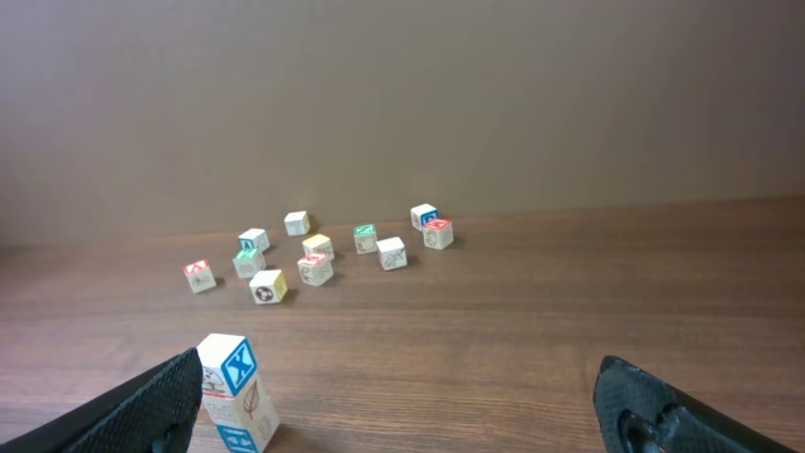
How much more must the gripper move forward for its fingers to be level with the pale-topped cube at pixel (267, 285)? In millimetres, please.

Around 332 millimetres.

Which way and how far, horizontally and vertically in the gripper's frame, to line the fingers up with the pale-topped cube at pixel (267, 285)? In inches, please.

6.1 inches to the left; 7.5 inches down.

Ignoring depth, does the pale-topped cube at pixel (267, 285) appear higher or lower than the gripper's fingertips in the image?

Higher.

